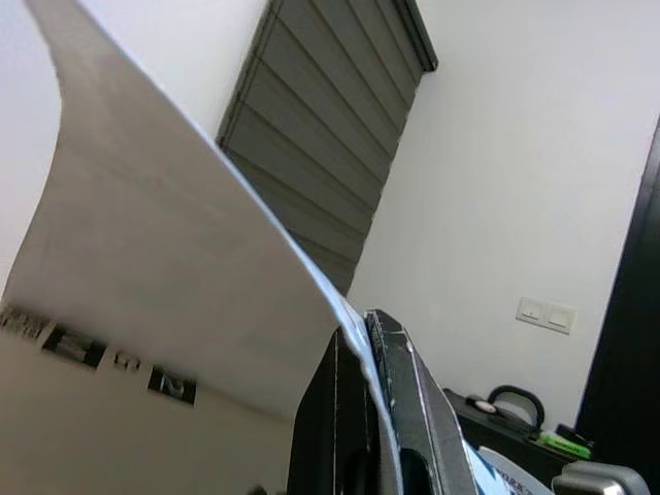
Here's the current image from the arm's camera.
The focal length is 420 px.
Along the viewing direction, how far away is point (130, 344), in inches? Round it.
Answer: 6 in
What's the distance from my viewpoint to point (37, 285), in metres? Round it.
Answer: 0.13 m
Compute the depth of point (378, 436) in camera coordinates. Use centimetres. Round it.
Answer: 7 cm
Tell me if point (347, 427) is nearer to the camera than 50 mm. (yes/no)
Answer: no
